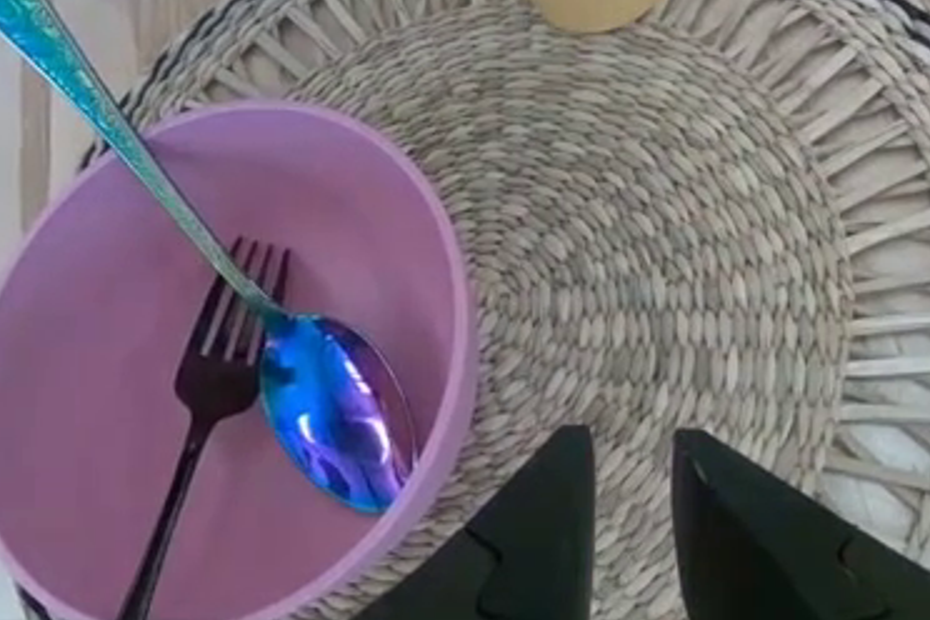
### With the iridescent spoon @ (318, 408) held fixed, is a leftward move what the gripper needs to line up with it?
yes

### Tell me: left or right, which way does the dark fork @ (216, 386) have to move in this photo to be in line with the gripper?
right

